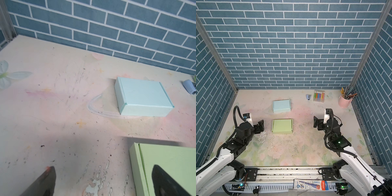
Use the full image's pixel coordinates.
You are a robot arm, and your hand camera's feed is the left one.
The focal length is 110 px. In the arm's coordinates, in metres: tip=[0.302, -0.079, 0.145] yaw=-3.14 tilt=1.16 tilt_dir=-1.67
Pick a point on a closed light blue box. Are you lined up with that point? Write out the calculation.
Closed light blue box: at (143, 94)
Where the gripper would land if lowered straight down: (83, 188)
Offset right in the picture ~ 0.145 m
Offset up in the picture ~ 0.204 m
Picture right, in the arm's axes = (cos(yaw), sin(yaw)) = (cos(-3.14), sin(-3.14)) = (-1.000, -0.002)
Picture up, in the arm's axes = (-sin(yaw), cos(yaw)) = (0.002, -1.000)
Move = offset right * picture right + offset up * picture up = 0.145 * (-1.000, -0.002) + 0.204 * (0.002, -1.000) = (-0.145, -0.204) m
Target = tip + move = (0.302, -0.079) + (-0.145, -0.204) = (0.157, -0.283) m
Length of the move = sqrt((-0.145)**2 + (-0.204)**2) = 0.250 m
Lined up (within 0.02 m)? 0.250 >= 0.02, so no
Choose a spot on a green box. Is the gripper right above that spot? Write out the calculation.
Green box: at (175, 169)
Where the gripper would land if lowered straight down: (83, 188)
Offset right in the picture ~ 0.168 m
Offset up in the picture ~ 0.025 m
Picture right, in the arm's axes = (cos(yaw), sin(yaw)) = (cos(-3.14), sin(-3.14)) = (-1.000, -0.002)
Picture up, in the arm's axes = (-sin(yaw), cos(yaw)) = (0.002, -1.000)
Move = offset right * picture right + offset up * picture up = 0.168 * (-1.000, -0.002) + 0.025 * (0.002, -1.000) = (-0.168, -0.025) m
Target = tip + move = (0.302, -0.079) + (-0.168, -0.025) = (0.134, -0.104) m
Length of the move = sqrt((-0.168)**2 + (-0.025)**2) = 0.170 m
Lined up (within 0.02 m)? 0.170 >= 0.02, so no
